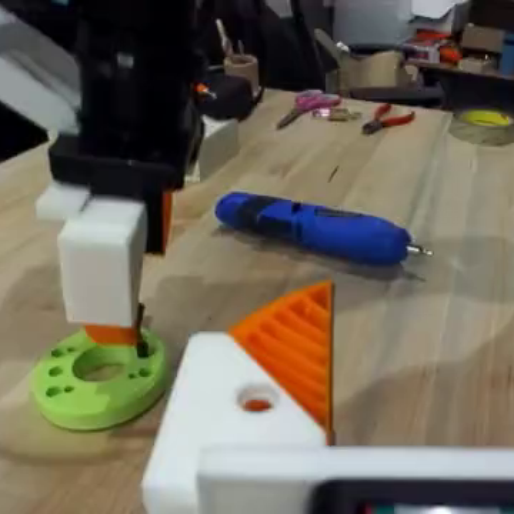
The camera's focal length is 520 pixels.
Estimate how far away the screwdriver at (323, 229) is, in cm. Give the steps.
Real size ≈ 4.3 cm
Edges: (318, 252), (329, 209)
Size in the image = sqrt((329 - 318)^2 + (252 - 209)^2) = 44 px
Distance from the camera = focal length * real size / size in the image = 520 * 4.3 / 44 = 50.8 cm
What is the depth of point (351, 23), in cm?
201.0
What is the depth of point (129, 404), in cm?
33.6
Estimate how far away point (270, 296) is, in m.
0.462
